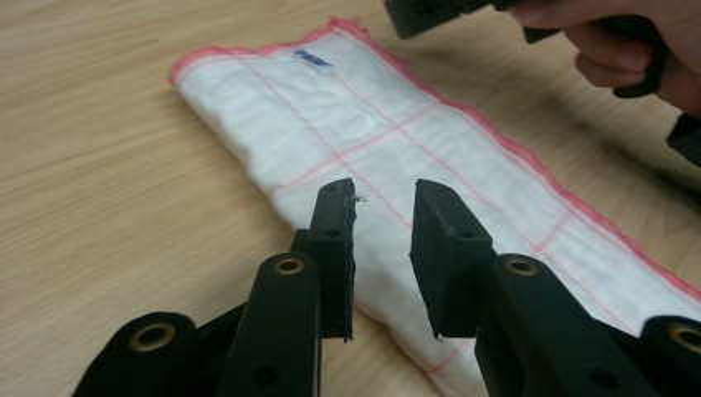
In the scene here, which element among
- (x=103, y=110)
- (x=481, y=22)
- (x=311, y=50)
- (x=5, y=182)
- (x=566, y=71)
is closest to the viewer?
(x=5, y=182)

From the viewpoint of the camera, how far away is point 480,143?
198mm

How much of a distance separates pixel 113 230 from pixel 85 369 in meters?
0.053

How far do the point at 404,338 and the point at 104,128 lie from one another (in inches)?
6.79

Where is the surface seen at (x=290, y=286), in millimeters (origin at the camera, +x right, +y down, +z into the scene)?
(-11, 16, 65)

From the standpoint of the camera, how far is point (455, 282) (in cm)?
7.6

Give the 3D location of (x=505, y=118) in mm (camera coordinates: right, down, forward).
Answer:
(99, -52, 230)

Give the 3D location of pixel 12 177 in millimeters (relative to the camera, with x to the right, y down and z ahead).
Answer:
(-147, -9, 155)

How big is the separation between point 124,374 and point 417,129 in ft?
0.568

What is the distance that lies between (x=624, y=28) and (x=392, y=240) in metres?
0.168

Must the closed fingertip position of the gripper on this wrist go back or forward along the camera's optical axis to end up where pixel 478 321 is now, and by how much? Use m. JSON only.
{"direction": "back", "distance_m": 0.037}

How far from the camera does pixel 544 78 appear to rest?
0.265 metres

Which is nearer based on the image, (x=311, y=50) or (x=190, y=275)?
(x=190, y=275)

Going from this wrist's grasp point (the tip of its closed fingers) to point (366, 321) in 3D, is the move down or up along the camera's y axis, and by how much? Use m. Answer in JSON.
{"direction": "down", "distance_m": 0.041}

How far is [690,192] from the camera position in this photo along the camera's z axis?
0.217 m

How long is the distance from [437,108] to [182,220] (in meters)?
0.151

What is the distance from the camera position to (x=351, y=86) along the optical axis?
211 mm

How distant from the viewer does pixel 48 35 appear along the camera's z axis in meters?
0.210

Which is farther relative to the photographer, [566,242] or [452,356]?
[566,242]

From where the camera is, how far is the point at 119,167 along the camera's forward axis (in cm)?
16.5

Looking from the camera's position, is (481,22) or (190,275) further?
(481,22)

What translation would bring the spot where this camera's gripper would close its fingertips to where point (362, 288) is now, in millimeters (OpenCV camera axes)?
(-5, 28, 28)

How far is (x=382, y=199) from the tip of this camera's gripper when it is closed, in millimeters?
48

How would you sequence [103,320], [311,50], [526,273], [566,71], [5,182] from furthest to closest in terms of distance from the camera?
[566,71] → [311,50] → [5,182] → [103,320] → [526,273]

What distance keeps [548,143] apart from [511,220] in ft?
0.244

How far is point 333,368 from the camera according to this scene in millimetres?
131

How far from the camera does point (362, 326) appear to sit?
14.1cm
